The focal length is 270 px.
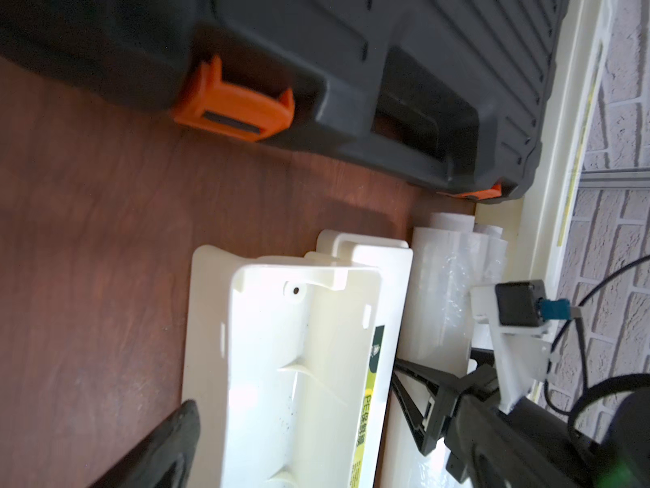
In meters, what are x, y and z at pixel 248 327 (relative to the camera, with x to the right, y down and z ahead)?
(-0.050, 0.052, 0.179)

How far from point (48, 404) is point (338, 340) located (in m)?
0.147

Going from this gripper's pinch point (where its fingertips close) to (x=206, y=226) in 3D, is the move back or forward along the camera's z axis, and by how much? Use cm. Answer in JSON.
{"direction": "forward", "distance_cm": 6.0}

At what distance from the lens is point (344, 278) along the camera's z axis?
6.87 inches

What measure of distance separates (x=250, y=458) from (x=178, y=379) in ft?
0.287

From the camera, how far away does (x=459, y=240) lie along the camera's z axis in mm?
238

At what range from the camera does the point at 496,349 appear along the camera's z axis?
20.5 cm

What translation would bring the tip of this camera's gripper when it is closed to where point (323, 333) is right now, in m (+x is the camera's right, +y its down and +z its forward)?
(-0.004, 0.009, 0.102)

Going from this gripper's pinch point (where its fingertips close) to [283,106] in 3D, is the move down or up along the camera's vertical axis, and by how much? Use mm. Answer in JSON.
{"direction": "up", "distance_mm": 99}

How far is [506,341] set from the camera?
0.205m

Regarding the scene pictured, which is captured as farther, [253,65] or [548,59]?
[548,59]

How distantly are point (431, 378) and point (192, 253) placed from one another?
20.2 centimetres

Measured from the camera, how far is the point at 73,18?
0.215 feet

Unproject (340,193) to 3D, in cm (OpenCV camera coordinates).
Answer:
(1.2, -3.6, 21.0)

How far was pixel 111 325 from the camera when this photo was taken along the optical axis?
13.4 centimetres

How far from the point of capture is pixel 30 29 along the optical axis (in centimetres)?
7.0

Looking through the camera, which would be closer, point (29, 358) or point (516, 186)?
point (29, 358)

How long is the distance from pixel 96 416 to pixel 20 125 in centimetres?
12.5

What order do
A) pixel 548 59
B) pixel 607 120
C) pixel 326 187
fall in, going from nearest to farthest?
pixel 326 187 < pixel 548 59 < pixel 607 120

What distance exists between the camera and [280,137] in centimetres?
12.2

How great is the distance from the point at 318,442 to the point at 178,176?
195 millimetres

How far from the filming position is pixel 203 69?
0.286ft

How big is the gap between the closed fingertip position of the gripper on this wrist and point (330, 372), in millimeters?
103

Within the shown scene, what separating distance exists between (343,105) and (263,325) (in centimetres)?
13.8

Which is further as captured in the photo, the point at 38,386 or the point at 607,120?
the point at 607,120

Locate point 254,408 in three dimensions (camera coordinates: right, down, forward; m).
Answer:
(-0.050, 0.109, 0.192)

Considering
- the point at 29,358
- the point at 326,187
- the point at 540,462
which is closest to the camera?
the point at 540,462
